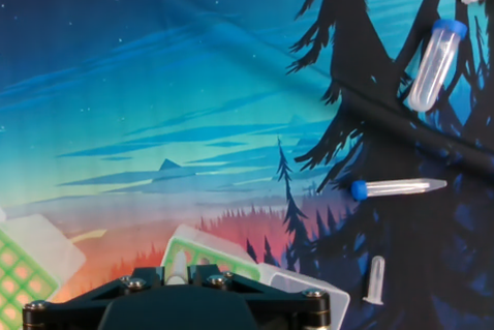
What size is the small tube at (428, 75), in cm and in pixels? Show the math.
True size ≈ 10.6 cm
Endpoints: (413, 109), (454, 20)
Size in pixels = √((454 − 413)² + (109 − 20)²) = 98 px
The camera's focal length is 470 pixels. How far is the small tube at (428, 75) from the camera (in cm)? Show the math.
Depth = focal length × true size ÷ size in pixels = 470 × 10.6 ÷ 98 = 50.8 cm
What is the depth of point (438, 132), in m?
0.533
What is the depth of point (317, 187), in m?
0.546
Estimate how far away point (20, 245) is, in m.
0.424
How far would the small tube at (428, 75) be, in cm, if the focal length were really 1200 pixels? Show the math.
Depth = focal length × true size ÷ size in pixels = 1200 × 10.6 ÷ 98 = 129.8 cm
